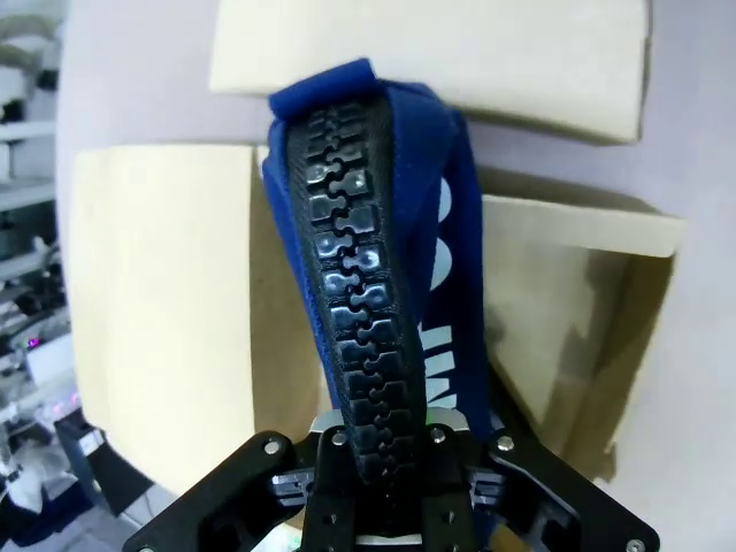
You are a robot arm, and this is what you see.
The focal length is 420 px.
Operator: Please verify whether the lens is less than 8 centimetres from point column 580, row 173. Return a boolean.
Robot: false
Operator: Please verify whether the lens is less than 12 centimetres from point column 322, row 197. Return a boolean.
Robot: true
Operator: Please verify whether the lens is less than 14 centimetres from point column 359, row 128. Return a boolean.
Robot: true
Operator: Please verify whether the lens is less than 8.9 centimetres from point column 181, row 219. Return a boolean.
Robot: false
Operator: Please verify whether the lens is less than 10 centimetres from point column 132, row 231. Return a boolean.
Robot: false
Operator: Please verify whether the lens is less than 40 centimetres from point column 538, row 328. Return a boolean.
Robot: true
